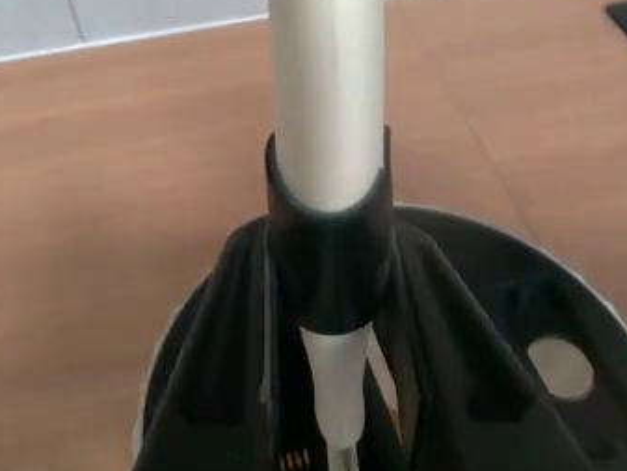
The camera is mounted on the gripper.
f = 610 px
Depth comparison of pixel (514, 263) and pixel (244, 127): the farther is pixel (244, 127).
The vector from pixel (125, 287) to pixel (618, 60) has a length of 499 millimeters.
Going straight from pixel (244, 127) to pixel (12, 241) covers 216 millimeters.
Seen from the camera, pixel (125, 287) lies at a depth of 435 millimeters.
